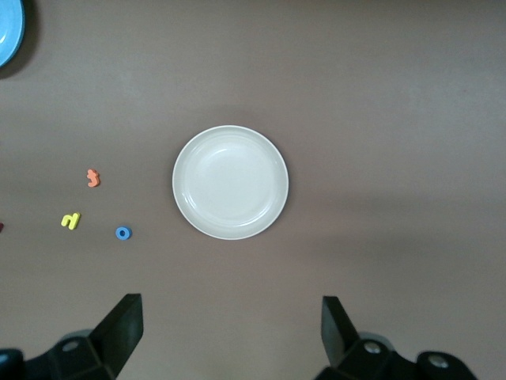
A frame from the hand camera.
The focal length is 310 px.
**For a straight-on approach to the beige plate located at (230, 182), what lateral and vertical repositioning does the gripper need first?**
2.9 cm to the left and 3.1 cm up

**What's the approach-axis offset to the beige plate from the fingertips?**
38.3 cm

